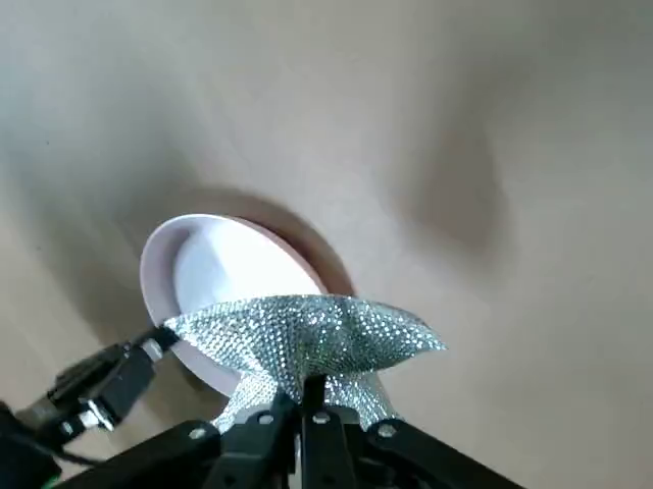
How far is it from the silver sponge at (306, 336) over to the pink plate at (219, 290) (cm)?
21.6 centimetres
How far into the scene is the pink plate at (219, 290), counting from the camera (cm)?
33.1 centimetres
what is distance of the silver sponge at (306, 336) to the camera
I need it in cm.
13.1 centimetres
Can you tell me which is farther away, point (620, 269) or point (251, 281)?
Point (251, 281)
